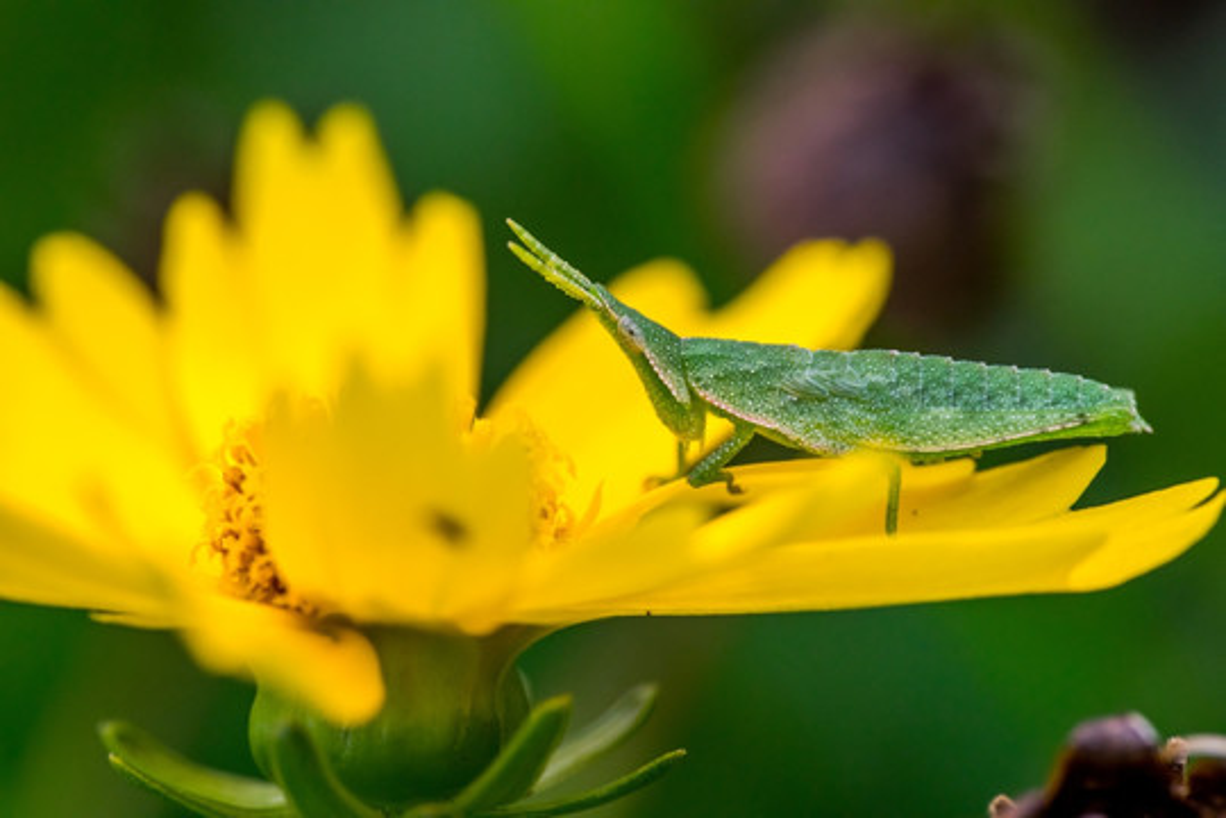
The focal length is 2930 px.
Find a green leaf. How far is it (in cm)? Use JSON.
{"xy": [600, 735], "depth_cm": 11.7}
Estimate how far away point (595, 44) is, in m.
0.18
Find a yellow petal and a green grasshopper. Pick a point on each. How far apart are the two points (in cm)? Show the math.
Yellow petal: at (954, 560), depth ~ 10.4 cm
Green grasshopper: at (841, 394), depth ~ 12.7 cm
Offset in the image plane ~ 0.6 cm
Depth offset = 12.7 - 10.4 = 2.3 cm
Total distance = sqrt(offset in the image plane**2 + depth offset**2) = sqrt(0.6**2 + 2.3**2) = 2.4 cm
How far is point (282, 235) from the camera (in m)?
0.15
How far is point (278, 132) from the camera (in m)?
0.16
